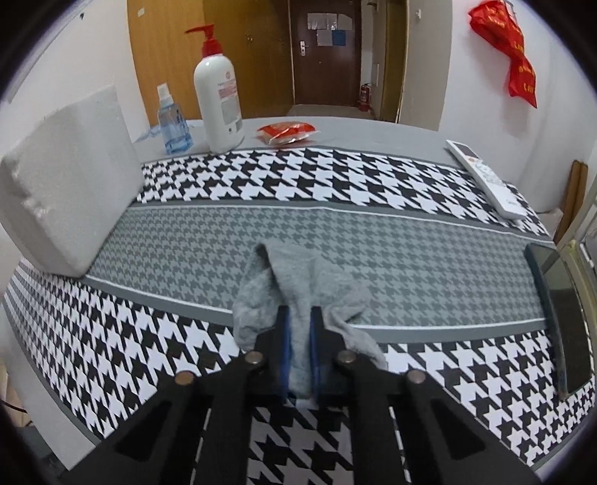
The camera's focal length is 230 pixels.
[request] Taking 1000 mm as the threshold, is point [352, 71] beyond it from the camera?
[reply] yes
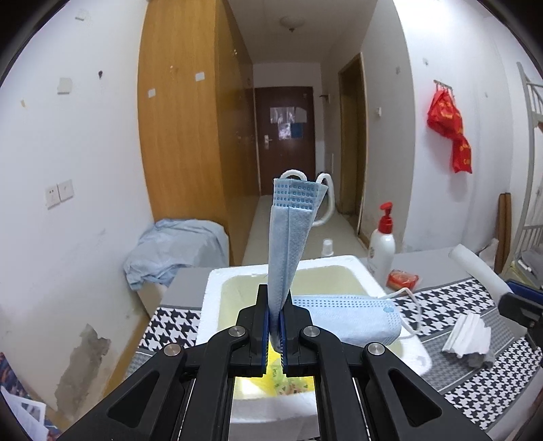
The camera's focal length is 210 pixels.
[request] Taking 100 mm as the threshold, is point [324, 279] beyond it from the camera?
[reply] yes
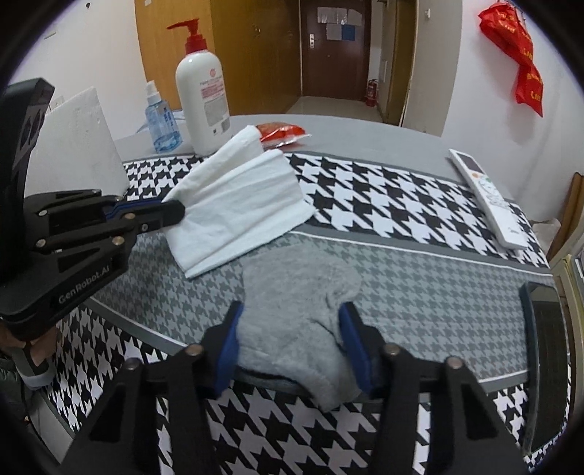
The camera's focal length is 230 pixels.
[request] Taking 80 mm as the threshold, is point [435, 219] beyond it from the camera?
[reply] yes
